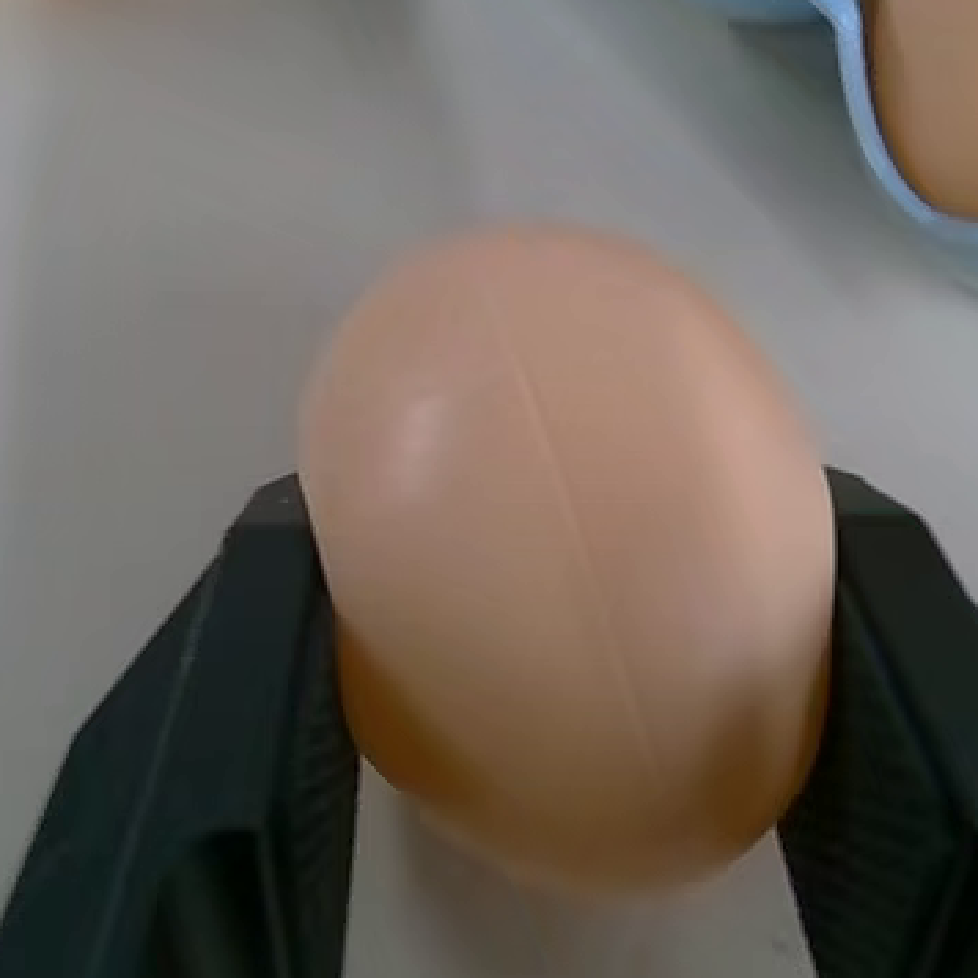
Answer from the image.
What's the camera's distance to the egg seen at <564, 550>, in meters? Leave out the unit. 0.066
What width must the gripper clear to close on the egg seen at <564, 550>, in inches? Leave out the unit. 1.3
